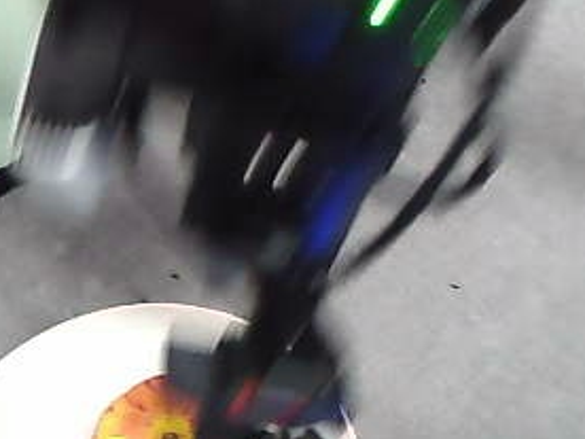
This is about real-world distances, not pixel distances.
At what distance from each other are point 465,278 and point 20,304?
258 millimetres

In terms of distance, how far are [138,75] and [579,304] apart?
37.6 centimetres

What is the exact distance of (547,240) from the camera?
1.954 ft

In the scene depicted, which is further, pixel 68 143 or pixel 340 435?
pixel 340 435

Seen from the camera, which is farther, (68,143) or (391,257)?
(391,257)

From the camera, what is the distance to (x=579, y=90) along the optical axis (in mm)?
693

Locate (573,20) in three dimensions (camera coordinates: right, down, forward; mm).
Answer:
(215, -152, 746)

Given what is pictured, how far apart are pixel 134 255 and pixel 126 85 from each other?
306 millimetres

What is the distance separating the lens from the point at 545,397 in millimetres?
520

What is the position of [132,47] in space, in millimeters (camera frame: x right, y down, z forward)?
(-42, -45, 258)

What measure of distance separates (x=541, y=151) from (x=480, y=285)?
12.8 cm

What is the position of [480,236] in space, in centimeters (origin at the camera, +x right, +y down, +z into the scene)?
(11.6, 1.1, 59.4)

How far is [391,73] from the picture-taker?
0.830 feet

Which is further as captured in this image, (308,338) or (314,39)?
(308,338)

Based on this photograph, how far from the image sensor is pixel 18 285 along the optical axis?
54.6 centimetres

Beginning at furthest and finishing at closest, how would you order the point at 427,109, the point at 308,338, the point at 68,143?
1. the point at 427,109
2. the point at 308,338
3. the point at 68,143

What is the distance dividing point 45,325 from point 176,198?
4.64 inches

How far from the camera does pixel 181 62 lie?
0.851 ft

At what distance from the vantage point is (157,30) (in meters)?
0.253

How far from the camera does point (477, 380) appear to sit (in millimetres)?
524

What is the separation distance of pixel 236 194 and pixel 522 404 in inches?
11.40

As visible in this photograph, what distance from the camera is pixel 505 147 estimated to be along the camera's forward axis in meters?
0.649

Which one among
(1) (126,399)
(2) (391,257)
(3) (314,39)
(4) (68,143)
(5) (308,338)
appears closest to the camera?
(3) (314,39)
